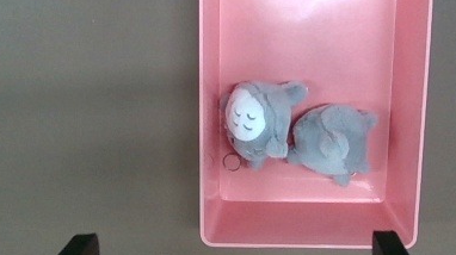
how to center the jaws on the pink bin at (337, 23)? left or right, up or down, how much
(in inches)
4.0 to the right, then 2.8 up
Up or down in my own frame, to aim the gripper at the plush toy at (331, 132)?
down
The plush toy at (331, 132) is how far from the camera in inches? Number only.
20.4
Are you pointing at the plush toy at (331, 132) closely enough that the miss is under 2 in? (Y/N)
N
